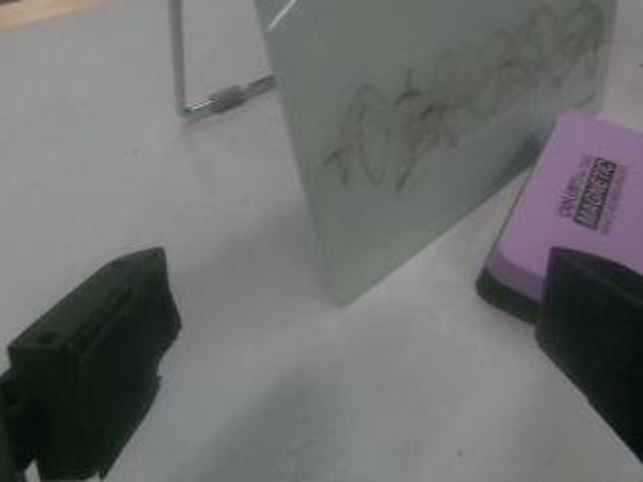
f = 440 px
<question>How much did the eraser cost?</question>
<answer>I can't tell its price from the photo.</answer>
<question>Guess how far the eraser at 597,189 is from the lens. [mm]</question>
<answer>179 mm</answer>
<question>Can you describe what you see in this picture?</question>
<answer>A small upright board with dark scribbles stands on a white surface next to a purple magnetic eraser, with my two dark gripper fingers at the lower edges.</answer>
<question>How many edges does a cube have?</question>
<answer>Twelve edges</answer>
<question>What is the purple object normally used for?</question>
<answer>Wiping marker off a whiteboard</answer>
